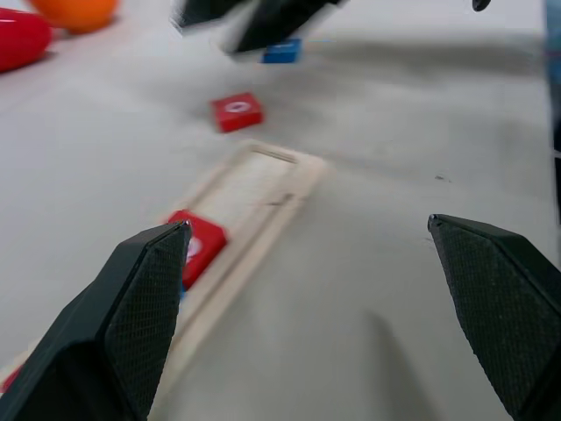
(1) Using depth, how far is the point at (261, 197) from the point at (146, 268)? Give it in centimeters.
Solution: 10.9
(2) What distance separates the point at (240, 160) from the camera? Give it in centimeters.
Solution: 20.3
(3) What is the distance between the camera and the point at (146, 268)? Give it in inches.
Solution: 2.9
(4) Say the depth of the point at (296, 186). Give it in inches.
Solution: 7.1
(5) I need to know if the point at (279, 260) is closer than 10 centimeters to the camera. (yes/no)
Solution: No.
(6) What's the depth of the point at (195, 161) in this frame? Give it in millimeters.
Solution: 209
